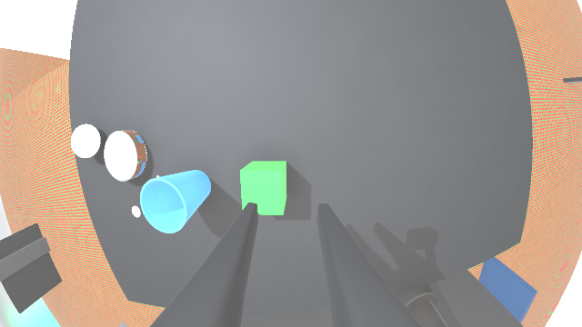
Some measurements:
Work out how far the gripper fingertips are from the ball at pixel (85, 141). (Unit: millimeters) Answer in JSON. -> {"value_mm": 389}
Robot hand: nearer to the cup at pixel (169, 203) or to the block at pixel (265, 186)? Answer in JSON. -> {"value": "block"}
To center the gripper on pixel (236, 197), go left or right? Answer in JSON. -> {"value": "left"}
How far apart are the jaw tips and the can at pixel (125, 154)? (Unit: millimeters) Answer in JSON. -> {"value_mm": 309}
Estimate how far the coin at pixel (135, 211) sits to the left or right of the gripper tips. (Unit: millimeters) Answer in JSON. Count left as positive. -> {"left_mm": 286}
how to center the jaws on pixel (138, 49)? left or right, up or down, how much
(Unit: millimeters) Answer in JSON. Use signs: + is left and up. -> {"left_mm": 265, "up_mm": 163}
